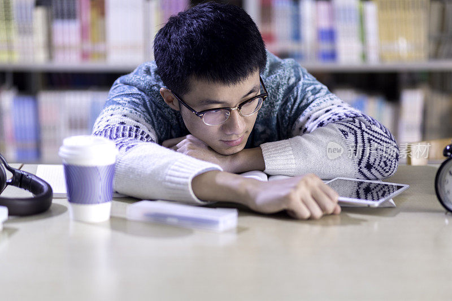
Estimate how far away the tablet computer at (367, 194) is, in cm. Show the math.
Endpoints: (325, 182), (409, 188)
Real size ~ 14.7 cm
Apparent size = sqrt((409 - 325)**2 + (188 - 182)**2) = 84 px
Focal length ~ 1090 px
Depth = focal length * real size / apparent size = 1090 * 14.7 / 84 = 190.8 cm
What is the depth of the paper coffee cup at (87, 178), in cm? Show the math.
Endpoints: (87, 135), (87, 222)
Real size ~ 14.0 cm
Apparent size = 222 - 135 = 87 px
Depth = focal length * real size / apparent size = 1090 * 14.0 / 87 = 175.4 cm
